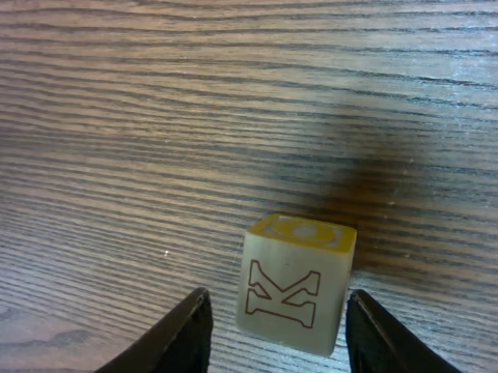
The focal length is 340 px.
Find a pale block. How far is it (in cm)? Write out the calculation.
Pixel: (297, 248)
Opposite edges: (241, 274), (345, 292)
Span in pixels = sqrt((345 - 241)^2 + (292 - 274)^2) = 106 px
Real span ≈ 2.9 cm
Distance from the camera = focal length * real span / span in pixels = 340 * 2.9 / 106 = 9.3 cm
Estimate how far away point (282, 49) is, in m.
0.12
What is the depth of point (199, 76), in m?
0.13
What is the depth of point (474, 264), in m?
0.10
